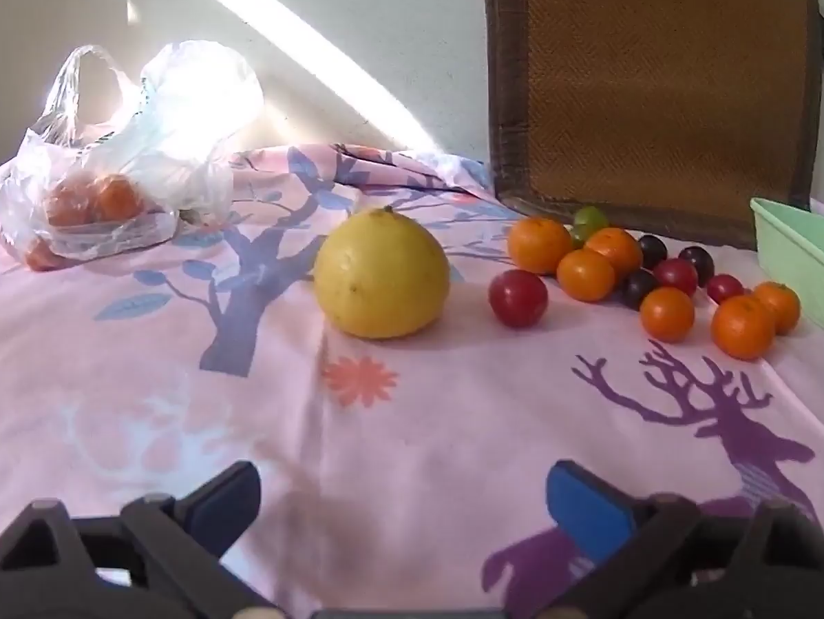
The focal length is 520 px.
1. Along a one-metre shelf, which could you line up fewer of, end to end: the red fruit at pixel x=519, y=293 or the yellow fruit at pixel x=381, y=269?
the yellow fruit
2. If someone meant to list the large orange at pixel x=741, y=321 and the yellow fruit at pixel x=381, y=269 from left to right but mistakenly went right to left, which would they name first, the yellow fruit at pixel x=381, y=269 or the large orange at pixel x=741, y=321?
the large orange
3. Would a photo of the yellow fruit at pixel x=381, y=269 taken from the same distance as one of the red fruit at pixel x=519, y=293 show it larger?
yes
4. In the camera view, does sliding the red fruit at pixel x=519, y=293 toward the large orange at pixel x=741, y=321 mean moving it right or left?
right
